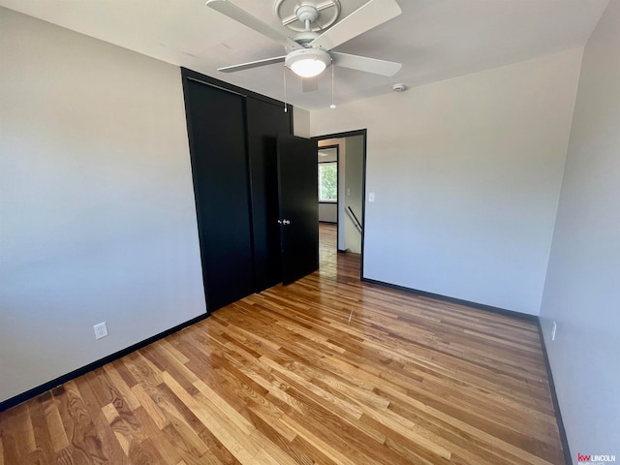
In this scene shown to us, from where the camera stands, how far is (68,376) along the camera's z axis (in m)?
1.78

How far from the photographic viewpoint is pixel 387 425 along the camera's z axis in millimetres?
1408

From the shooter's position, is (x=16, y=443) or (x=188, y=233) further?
(x=188, y=233)

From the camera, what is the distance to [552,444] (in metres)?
1.29

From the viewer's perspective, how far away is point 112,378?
1805mm

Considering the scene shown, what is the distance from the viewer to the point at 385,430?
1382mm

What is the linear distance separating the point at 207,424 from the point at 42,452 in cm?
83

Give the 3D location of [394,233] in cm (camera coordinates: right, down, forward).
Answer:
(107, 2, 313)

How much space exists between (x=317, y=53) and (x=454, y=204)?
2104 mm

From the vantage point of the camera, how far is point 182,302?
2.42 m

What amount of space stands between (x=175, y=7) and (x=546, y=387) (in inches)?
132

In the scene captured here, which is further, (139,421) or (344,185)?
(344,185)

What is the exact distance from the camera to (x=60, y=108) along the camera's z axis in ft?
5.39

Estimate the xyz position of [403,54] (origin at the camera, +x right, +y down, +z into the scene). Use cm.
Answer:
(76, -144, 201)

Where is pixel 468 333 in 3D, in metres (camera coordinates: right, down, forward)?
(1.44, 0.92, 2.25)

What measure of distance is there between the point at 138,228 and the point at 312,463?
2039 millimetres

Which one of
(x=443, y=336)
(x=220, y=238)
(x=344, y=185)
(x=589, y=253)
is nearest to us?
(x=589, y=253)

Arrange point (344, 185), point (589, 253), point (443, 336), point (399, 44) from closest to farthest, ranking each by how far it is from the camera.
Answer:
point (589, 253), point (399, 44), point (443, 336), point (344, 185)

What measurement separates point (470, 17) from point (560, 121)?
132cm

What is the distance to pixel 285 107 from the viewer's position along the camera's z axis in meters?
3.20

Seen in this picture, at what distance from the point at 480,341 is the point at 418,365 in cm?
71

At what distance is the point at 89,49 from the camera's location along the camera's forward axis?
5.68ft

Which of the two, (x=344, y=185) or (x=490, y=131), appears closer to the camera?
(x=490, y=131)
